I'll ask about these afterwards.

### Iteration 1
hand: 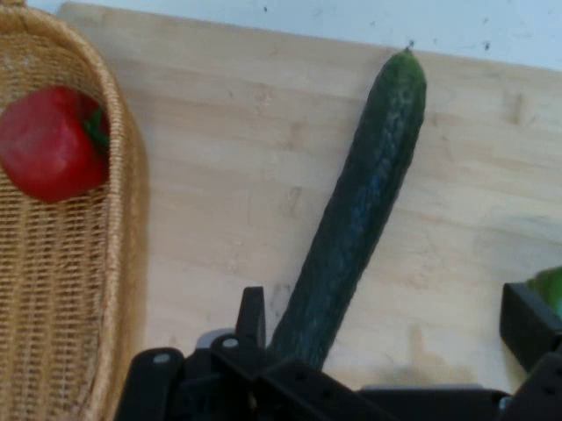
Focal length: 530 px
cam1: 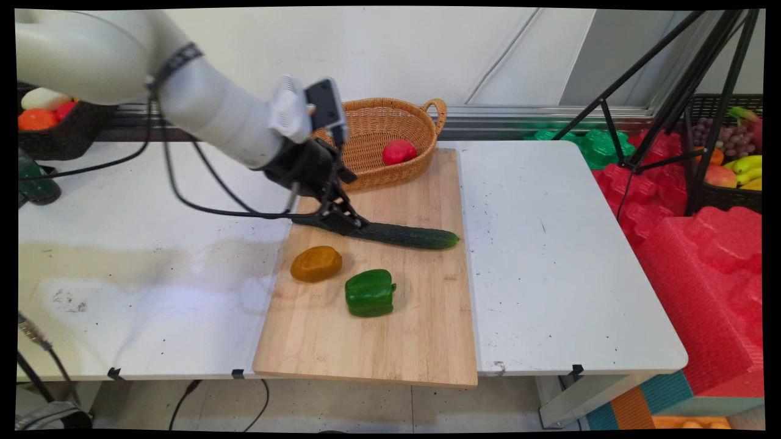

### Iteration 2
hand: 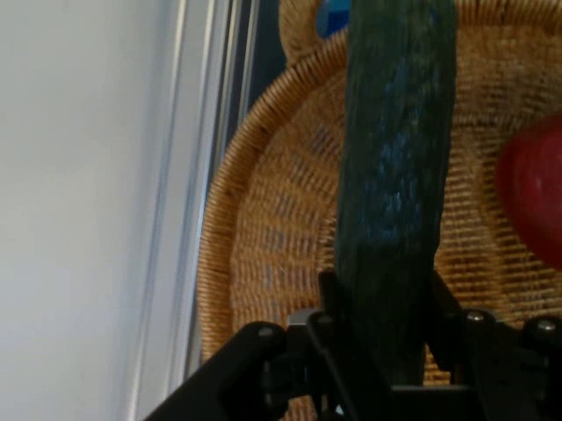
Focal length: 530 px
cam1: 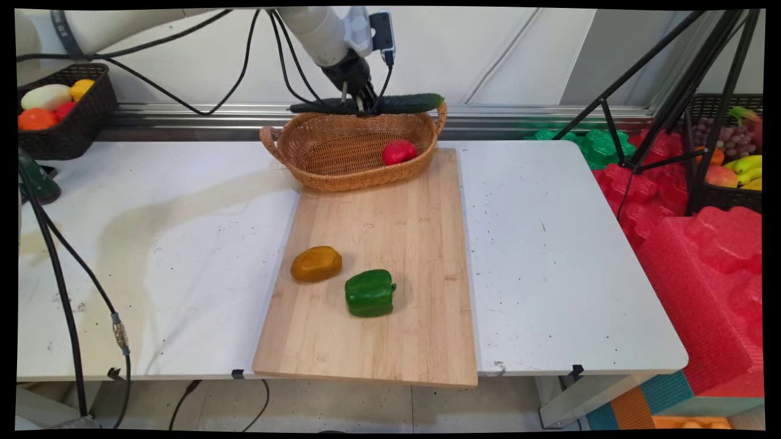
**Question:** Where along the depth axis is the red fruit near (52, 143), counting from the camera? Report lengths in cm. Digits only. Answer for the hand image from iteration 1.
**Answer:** 34.1

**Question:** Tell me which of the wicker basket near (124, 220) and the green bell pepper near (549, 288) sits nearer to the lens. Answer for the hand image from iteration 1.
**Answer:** green bell pepper

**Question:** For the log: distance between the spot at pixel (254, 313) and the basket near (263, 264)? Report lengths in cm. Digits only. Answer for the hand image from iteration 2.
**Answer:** 3.1

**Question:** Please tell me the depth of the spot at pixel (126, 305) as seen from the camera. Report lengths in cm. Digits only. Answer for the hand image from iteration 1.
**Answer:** 32.4

